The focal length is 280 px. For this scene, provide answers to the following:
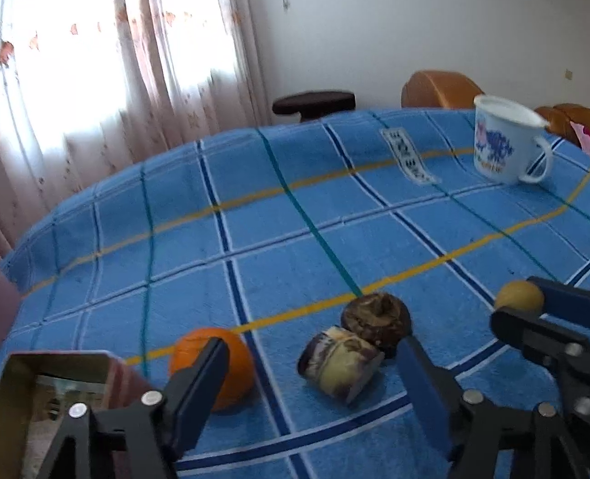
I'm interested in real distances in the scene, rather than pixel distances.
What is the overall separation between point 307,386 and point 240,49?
2.276 meters

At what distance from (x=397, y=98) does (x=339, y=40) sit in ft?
2.269

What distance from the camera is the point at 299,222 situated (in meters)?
0.255

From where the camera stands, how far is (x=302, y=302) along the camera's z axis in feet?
0.597

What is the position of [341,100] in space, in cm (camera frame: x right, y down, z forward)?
(30.4, -97.1, 175.1)

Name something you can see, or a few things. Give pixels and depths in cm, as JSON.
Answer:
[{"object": "brown fruit", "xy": [376, 316], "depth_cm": 14.0}]

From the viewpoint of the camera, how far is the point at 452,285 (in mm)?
170

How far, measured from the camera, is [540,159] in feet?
0.767

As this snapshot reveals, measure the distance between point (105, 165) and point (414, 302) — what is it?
4.046 feet

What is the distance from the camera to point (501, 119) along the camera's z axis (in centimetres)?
23.0

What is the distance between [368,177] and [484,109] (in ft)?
0.561

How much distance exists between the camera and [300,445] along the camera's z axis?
0.355 ft

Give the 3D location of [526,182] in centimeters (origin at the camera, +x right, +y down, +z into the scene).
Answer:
(30.1, -8.5, 26.8)

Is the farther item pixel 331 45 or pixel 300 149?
pixel 331 45

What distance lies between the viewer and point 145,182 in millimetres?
298

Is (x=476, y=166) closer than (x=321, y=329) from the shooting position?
No

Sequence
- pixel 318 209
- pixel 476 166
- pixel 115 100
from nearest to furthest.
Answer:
pixel 318 209 < pixel 476 166 < pixel 115 100

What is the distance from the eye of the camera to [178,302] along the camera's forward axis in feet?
0.652
